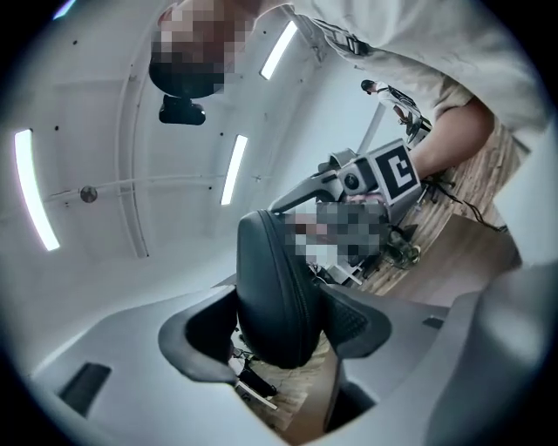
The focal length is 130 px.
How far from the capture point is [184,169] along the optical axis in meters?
1.868

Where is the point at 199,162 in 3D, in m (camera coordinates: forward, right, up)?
(2.002, -1.377, 1.058)

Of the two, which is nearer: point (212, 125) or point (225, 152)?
point (212, 125)

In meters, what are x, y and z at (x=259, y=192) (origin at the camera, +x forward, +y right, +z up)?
(3.281, -0.467, 0.776)

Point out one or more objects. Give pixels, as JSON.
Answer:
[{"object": "case", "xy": [269, 288]}]

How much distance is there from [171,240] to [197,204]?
0.993 m

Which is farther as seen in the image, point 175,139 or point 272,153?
point 272,153

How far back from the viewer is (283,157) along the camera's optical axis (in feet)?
9.744

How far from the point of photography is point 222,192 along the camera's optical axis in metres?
2.099

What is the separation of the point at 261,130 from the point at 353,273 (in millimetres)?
3958

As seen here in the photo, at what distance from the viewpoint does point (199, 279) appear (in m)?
2.128

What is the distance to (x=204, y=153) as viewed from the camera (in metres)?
1.982

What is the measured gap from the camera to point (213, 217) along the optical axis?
2.876 m

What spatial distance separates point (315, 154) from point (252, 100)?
5.468ft

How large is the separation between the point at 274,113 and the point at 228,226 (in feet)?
9.694

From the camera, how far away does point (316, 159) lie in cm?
259.6

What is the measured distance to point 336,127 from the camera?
218.0cm

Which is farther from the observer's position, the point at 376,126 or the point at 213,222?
the point at 213,222
